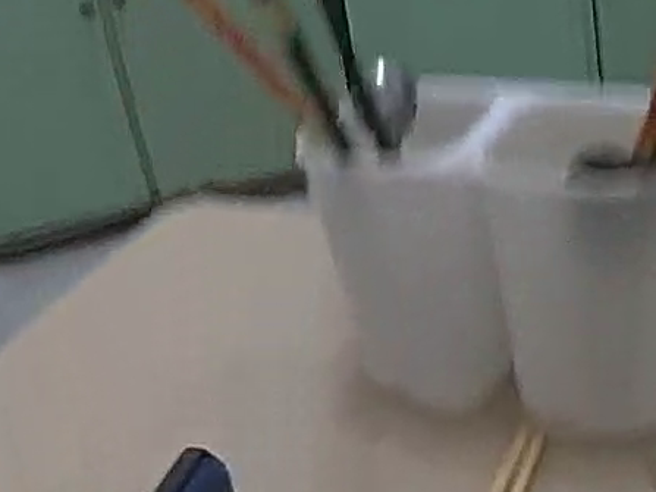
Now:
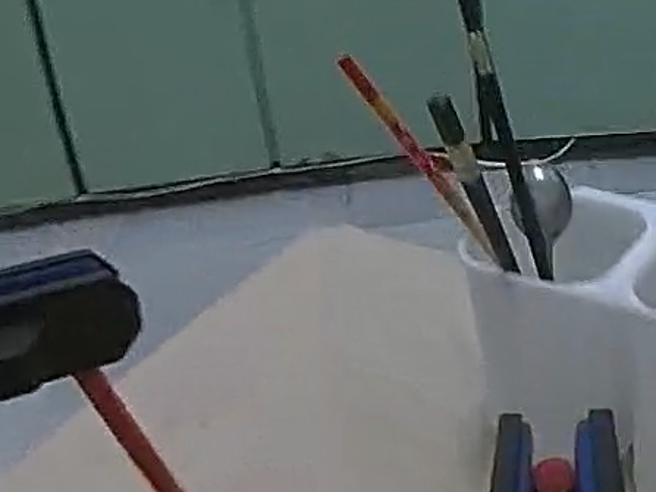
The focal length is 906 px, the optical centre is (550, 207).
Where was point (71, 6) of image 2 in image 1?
out of view
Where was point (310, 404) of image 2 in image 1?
[170, 368]
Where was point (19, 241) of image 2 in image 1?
out of view
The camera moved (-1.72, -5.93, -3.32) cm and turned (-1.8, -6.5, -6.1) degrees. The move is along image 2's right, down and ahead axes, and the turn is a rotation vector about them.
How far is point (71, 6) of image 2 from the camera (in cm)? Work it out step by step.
Same point in image 1: out of view, so can't triangulate
Depth ≈ 154.5 cm
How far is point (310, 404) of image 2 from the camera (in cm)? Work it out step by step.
Same point in image 1: (170, 368)
Lens distortion: too large to triangulate
Depth ≈ 48.1 cm
